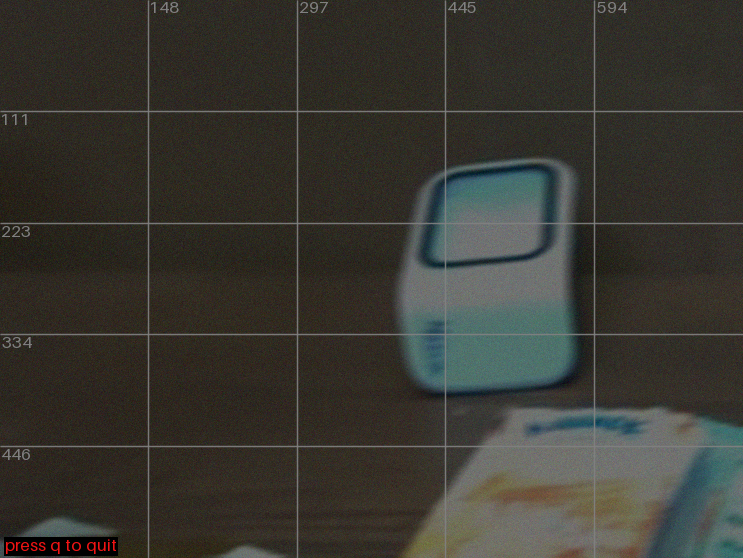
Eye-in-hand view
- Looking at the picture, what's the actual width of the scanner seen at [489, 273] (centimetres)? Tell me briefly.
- I'd put it at 9.2 cm.
